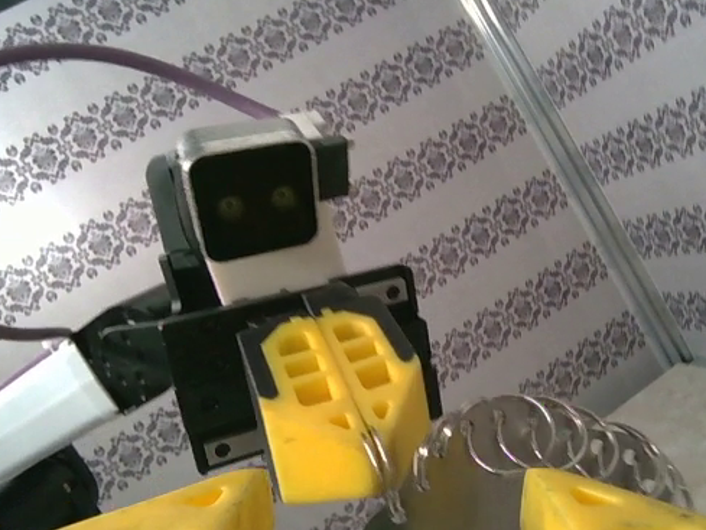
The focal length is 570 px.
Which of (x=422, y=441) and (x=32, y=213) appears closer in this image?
(x=422, y=441)

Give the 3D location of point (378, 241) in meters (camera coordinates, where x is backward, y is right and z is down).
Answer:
(-0.858, 0.040, -0.034)

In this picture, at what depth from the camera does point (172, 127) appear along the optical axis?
32.46 inches

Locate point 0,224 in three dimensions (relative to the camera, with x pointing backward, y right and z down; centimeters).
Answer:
(-79.1, -46.9, -5.4)

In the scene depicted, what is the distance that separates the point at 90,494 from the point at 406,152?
24.11 inches

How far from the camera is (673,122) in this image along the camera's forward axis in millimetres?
675

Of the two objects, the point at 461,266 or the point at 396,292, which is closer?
the point at 396,292

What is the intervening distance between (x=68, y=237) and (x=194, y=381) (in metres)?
0.682

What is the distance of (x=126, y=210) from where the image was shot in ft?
2.666

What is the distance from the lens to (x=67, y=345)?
0.360 metres

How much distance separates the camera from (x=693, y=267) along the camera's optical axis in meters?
0.775

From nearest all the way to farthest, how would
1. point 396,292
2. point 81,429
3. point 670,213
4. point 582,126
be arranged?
1. point 396,292
2. point 81,429
3. point 670,213
4. point 582,126

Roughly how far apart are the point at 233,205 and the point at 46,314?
0.709 metres

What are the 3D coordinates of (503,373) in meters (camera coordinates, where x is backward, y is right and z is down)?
(-0.876, 0.237, 0.171)

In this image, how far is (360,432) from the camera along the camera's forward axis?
0.152m

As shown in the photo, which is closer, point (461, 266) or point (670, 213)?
point (670, 213)

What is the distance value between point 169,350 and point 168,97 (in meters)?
0.702

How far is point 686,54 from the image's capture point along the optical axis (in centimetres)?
61.0

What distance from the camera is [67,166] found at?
0.804 meters

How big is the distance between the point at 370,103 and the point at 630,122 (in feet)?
1.216

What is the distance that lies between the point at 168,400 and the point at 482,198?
21.75 inches

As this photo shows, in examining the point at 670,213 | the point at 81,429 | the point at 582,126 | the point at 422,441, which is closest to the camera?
the point at 422,441

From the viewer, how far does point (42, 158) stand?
0.800m
